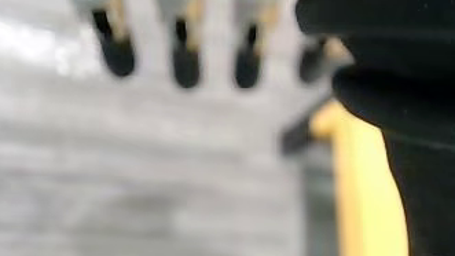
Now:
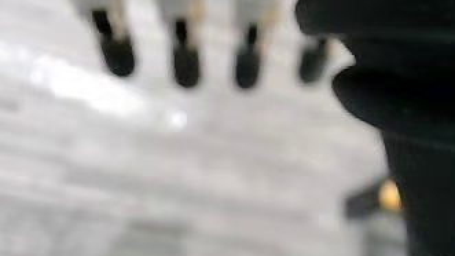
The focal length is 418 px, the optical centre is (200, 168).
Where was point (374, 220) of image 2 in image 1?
[309, 154]
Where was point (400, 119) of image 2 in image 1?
on the gripper
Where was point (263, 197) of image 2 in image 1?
[194, 137]
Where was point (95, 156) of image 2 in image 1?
[1, 107]
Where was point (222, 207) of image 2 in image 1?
[149, 151]
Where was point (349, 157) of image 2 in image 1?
[283, 90]
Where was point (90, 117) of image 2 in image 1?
out of view
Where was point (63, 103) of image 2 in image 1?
out of view
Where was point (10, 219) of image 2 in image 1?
out of view
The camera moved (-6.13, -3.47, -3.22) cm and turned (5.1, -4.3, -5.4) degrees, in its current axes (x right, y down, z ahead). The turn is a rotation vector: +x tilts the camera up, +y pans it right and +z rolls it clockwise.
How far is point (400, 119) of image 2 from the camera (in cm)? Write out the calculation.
In image 1: it moves with the camera, so can't triangulate
Estimated depth ≈ 6.7 cm
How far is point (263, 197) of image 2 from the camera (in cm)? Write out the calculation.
In image 1: (194, 137)
Lens distortion: small
Without the rotation = (194, 137) rotated by (-5.1, 4.3, 5.4) degrees = (227, 175)
Shift in x = 227 − 263 = -36 px
Pixels from centre = 227 − 200 = 27 px
Depth = (focal length × move right − pixels from centre × move ahead) / shift = (418 × (-6.13) − 27 × (-3.22)) / (-36) = (-2562.34 − (-86.94)) / (-36) = -2475.4 / (-36) = 68.8 cm
